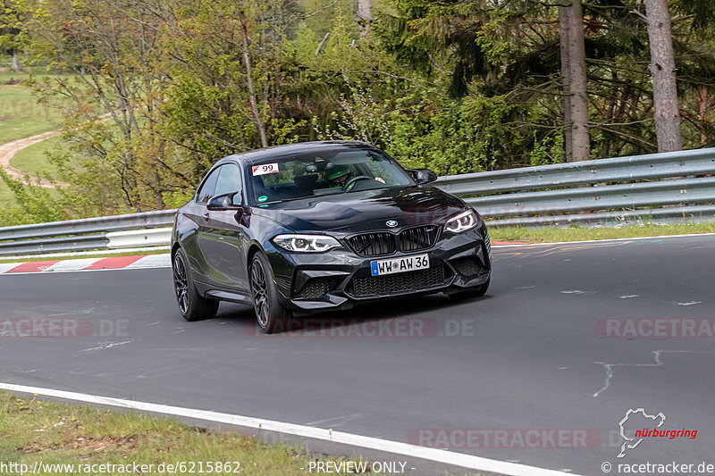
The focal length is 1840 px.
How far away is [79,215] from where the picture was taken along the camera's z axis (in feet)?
188

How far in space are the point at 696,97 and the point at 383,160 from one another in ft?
72.3

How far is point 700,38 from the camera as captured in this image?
3794 cm

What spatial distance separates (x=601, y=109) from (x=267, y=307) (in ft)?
94.1

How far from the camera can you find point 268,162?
1779cm

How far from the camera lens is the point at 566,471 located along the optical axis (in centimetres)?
770

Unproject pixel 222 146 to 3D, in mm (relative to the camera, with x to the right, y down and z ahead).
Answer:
(-3530, -2400, 47994)

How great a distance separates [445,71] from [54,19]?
56.3ft

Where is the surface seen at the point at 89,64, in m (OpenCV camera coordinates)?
(-8.48, -5.49, 58.31)

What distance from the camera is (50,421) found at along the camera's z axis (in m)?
11.6

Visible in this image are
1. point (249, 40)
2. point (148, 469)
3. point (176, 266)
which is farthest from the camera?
point (249, 40)

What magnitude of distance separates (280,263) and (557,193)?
12338 mm

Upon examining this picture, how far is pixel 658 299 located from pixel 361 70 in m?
33.7

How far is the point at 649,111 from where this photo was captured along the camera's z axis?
138 feet

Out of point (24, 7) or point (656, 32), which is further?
point (24, 7)

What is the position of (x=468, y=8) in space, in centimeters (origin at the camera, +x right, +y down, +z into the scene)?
(210, -434, 3476)

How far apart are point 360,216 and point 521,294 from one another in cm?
236

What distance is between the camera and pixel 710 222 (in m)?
23.7

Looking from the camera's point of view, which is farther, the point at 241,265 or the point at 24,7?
the point at 24,7

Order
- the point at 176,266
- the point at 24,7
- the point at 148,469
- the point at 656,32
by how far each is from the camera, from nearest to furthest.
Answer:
the point at 148,469
the point at 176,266
the point at 656,32
the point at 24,7

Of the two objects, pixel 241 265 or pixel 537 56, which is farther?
pixel 537 56

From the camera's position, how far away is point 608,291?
642 inches

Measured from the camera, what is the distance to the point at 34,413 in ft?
40.3
